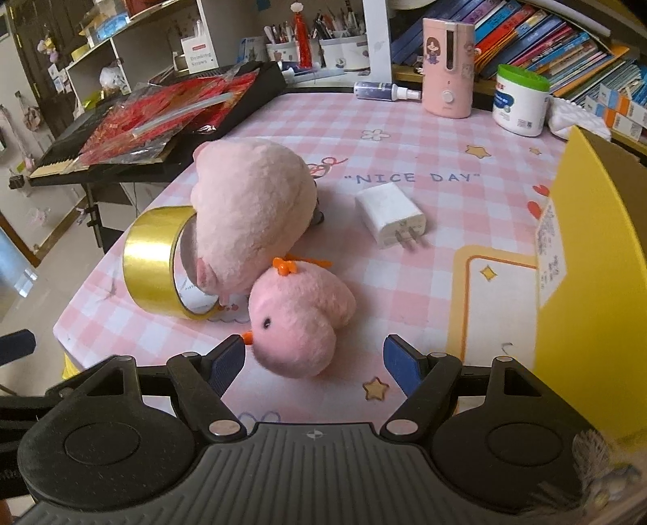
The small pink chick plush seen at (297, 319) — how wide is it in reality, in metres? roughly 0.056 metres
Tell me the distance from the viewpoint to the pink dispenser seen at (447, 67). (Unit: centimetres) roughly 34.5 centimetres
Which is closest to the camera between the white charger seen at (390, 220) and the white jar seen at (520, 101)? the white charger
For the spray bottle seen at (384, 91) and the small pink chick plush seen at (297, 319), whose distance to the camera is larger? the spray bottle
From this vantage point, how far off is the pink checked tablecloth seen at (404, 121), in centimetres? roughly 41.2 centimetres
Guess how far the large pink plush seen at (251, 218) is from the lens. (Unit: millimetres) roughly 170 millimetres
